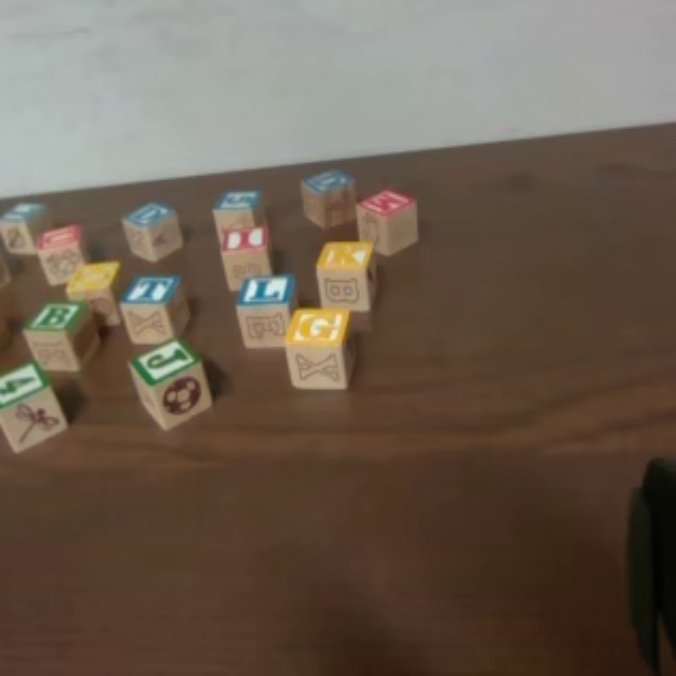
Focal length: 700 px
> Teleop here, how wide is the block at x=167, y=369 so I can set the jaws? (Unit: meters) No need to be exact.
Best guess: 0.04 m.
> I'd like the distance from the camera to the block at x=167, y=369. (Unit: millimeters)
Approximately 347 mm.
